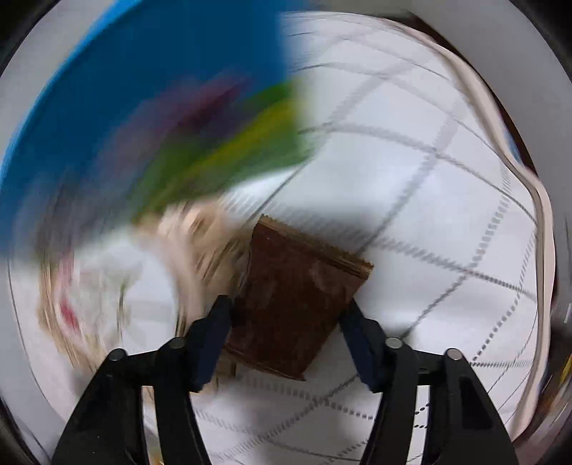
whether point (381, 134) is farther from the viewer than point (438, 346) -> yes
Is point (175, 101) located more distant from the camera compared to point (368, 190)? -> no
ok so point (388, 273) and point (221, 206), which one is further away from the camera in this shot -> point (221, 206)
